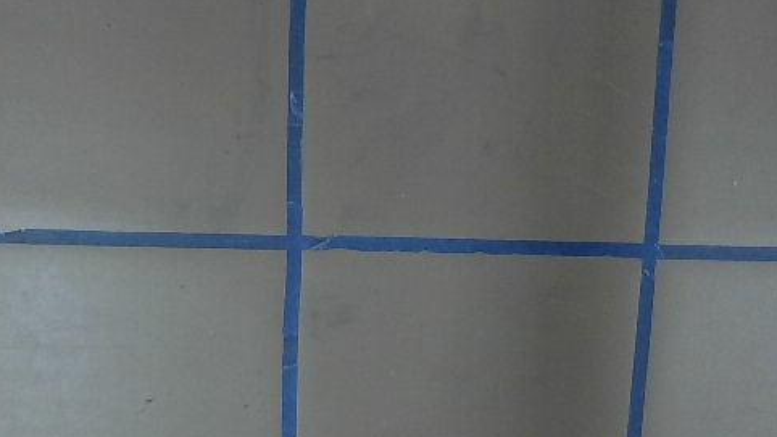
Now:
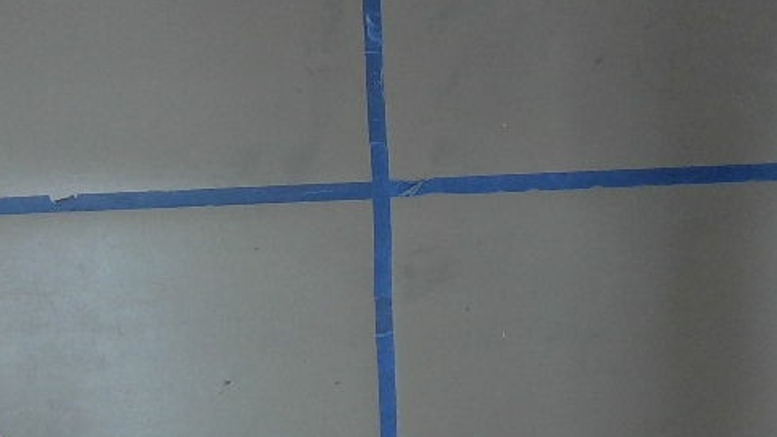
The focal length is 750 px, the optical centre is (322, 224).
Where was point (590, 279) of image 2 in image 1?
[468, 330]
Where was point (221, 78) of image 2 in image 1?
[160, 136]
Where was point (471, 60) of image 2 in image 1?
[378, 137]
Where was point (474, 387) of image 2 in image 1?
[364, 416]
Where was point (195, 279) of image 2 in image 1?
[126, 310]
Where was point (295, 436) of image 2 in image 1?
out of view
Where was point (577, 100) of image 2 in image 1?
[466, 178]
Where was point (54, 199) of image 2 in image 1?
[3, 231]
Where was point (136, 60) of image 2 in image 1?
[84, 115]
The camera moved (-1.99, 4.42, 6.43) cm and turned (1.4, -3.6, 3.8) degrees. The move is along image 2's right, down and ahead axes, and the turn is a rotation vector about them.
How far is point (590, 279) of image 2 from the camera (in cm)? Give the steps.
Same point in image 1: (468, 330)
Lens distortion: small
Without the rotation = (468, 330) rotated by (-1.4, 3.6, -3.8) degrees = (526, 339)
Disparity in x = 526 - 590 = -64 px
Pixels from centre = 526 - 322 = 204 px
Depth = (focal length · move right - pixels from centre · move ahead) / disparity = (750 · (-1.99) - 204 · 6.43) / (-64) = (-1492.5 - 1311.72) / (-64) = -2804.22 / (-64) = 43.8 cm
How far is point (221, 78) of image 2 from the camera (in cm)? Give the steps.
Same point in image 1: (160, 136)
Lens distortion: small
Without the rotation = (160, 136) rotated by (-1.4, 3.6, -3.8) degrees = (204, 165)
Disparity in y = 165 - 78 = 87 px
Pixels from centre = 165 - 224 = -59 px
Depth = (focal length · move down - pixels from centre · move ahead) / disparity = (750 · 4.42 - (-59) · 6.43) / 87 = (3315 - (-379.37)) / 87 = 3694.37 / 87 = 42.5 cm
